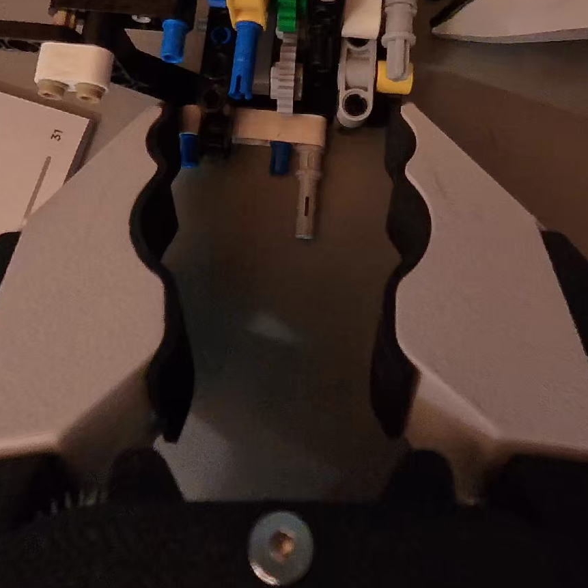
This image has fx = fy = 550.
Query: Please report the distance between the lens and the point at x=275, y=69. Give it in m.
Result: 0.119 metres
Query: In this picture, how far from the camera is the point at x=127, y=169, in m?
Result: 0.104 metres
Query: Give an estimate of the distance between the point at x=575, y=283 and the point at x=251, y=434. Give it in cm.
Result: 8.9 centimetres
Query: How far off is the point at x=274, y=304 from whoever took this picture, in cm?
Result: 14.7 centimetres
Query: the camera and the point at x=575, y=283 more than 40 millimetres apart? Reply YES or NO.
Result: YES
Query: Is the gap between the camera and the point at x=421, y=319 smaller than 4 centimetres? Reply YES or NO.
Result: NO
